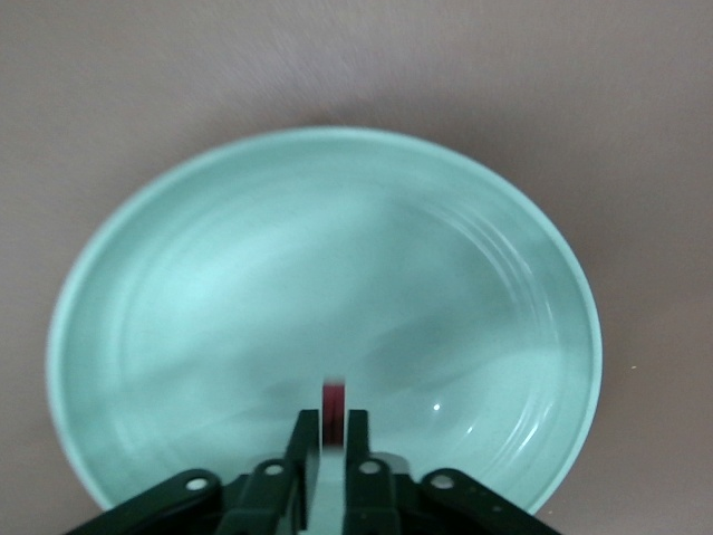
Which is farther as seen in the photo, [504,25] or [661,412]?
[661,412]

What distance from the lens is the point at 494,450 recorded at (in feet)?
0.606

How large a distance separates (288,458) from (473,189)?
3.93 inches

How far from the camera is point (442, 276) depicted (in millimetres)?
162

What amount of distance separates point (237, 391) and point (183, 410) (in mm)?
22

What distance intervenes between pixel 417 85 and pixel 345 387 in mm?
117

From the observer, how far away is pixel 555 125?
0.156 m

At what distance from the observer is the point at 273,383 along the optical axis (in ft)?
0.566

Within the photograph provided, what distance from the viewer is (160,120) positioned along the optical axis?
0.480 feet

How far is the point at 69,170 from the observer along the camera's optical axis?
14.9 cm

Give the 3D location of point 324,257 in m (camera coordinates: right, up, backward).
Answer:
(-0.012, 0.004, -0.157)

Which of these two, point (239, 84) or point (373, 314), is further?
point (373, 314)

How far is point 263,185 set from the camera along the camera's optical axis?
0.457 feet

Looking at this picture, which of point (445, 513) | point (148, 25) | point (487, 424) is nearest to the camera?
point (445, 513)

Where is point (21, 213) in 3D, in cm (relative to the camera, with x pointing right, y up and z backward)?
(-11.8, 1.9, -15.3)

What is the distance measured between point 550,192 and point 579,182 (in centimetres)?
1.2

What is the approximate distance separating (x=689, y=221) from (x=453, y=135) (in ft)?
0.341

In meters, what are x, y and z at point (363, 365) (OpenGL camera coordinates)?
(0.003, -0.039, -0.172)

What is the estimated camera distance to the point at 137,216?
0.441 feet

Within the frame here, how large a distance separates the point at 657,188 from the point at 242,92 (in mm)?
159

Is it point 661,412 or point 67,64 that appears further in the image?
point 661,412

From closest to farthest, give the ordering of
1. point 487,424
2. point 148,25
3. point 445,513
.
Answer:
point 445,513 < point 148,25 < point 487,424

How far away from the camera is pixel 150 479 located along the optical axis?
17.0cm
